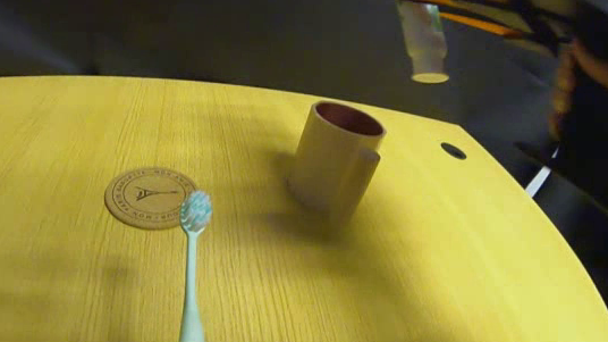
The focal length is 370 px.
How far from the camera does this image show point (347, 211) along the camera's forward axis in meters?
0.373

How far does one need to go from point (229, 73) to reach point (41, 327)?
1.704 feet

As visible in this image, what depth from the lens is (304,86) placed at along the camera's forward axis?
2.083 ft

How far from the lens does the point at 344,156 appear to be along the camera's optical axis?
0.343 meters

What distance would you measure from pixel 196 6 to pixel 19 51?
0.298 metres

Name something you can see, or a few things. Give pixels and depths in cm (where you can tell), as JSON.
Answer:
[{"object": "pale blue toothbrush", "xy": [191, 295]}, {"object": "round brown cork coaster", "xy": [148, 198], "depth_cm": 31.6}]

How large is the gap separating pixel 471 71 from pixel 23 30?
825 mm

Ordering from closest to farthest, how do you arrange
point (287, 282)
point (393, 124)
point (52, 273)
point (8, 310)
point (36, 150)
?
point (8, 310) < point (52, 273) < point (287, 282) < point (36, 150) < point (393, 124)

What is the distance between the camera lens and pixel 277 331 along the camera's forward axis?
239 mm

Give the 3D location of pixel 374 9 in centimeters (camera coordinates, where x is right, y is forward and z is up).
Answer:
(13.8, 55.5, 30.4)

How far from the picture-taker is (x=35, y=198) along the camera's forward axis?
26.6 cm

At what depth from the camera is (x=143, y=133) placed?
1.340 feet

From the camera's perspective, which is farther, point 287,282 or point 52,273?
point 287,282

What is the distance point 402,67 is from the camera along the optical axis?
65.5 centimetres

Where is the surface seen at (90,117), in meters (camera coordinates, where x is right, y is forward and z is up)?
(-0.271, 0.410, 0.087)

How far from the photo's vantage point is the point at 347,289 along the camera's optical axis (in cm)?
29.7

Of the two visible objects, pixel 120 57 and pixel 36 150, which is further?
pixel 120 57

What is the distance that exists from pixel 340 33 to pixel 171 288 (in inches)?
20.39
